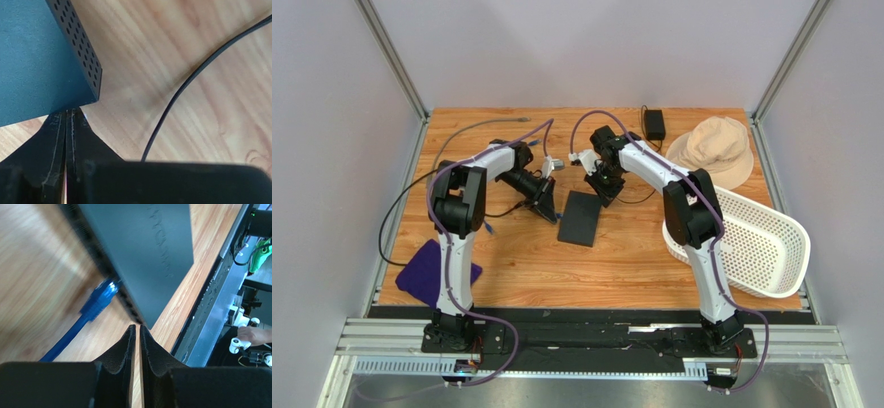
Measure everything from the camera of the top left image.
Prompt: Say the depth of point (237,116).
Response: 6.3 inches or so.

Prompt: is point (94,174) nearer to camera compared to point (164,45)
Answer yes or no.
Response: yes

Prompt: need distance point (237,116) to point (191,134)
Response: Somewhere around 0.9 inches.

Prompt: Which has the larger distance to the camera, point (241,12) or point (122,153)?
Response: I think point (122,153).

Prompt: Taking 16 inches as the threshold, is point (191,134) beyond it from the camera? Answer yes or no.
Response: no

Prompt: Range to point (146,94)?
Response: It's about 6.0 inches away.

